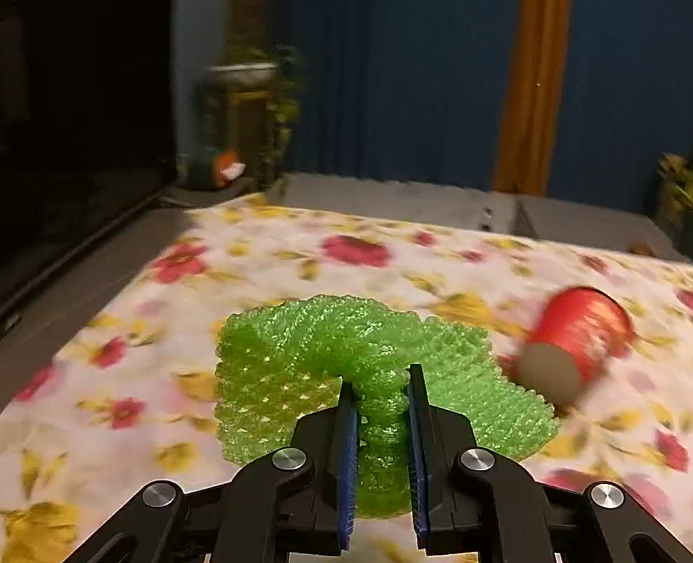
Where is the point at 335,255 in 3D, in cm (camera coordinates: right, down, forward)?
(-1.1, -2.7, 44.4)

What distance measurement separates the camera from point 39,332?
0.82 m

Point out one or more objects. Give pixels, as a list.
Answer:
- bunched green foam net [319,362]

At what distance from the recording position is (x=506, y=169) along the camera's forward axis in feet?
8.97

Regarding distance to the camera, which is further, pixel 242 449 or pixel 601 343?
pixel 601 343

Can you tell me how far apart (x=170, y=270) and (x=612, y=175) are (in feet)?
10.06

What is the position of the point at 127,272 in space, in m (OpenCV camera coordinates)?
(-0.618, -0.024, 1.072)

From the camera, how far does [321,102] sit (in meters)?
2.76

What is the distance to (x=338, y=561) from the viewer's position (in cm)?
17.4

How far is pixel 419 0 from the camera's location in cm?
229.9

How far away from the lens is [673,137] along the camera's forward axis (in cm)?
225.9

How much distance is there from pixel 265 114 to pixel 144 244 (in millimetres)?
904

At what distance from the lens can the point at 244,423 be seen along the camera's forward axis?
0.14 metres

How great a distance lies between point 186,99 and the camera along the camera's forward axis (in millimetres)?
1688

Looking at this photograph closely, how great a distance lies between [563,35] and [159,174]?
256.5cm

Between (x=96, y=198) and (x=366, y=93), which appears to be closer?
(x=96, y=198)

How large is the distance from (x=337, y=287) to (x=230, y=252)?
135 millimetres

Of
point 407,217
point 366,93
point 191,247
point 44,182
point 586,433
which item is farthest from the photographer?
point 366,93
